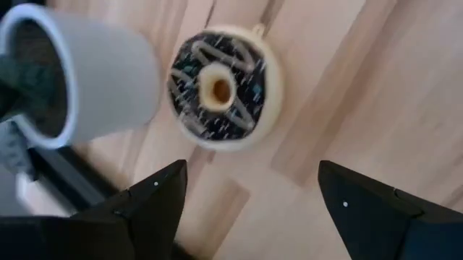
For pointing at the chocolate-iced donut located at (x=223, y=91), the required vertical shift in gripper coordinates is up.
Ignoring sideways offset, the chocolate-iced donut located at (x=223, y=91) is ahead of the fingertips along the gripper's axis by 0.045m.
